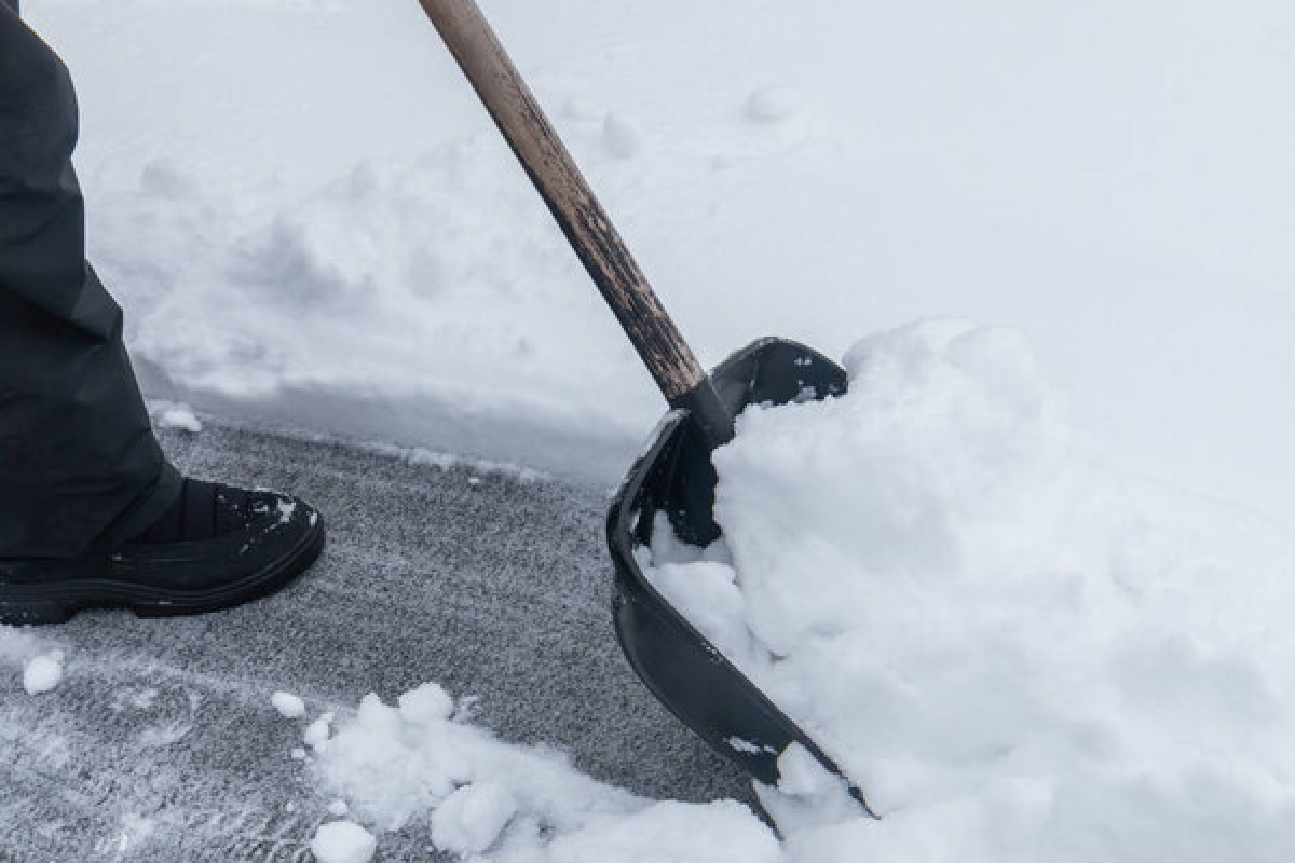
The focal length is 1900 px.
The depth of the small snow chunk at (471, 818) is 1.72 m.
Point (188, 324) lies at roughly 2.29 m from the camera.
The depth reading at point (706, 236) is 2.27 m.
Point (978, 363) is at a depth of 1.67 m.
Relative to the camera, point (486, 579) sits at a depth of 2.02 m.
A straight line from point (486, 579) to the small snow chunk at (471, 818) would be 0.35 m long.
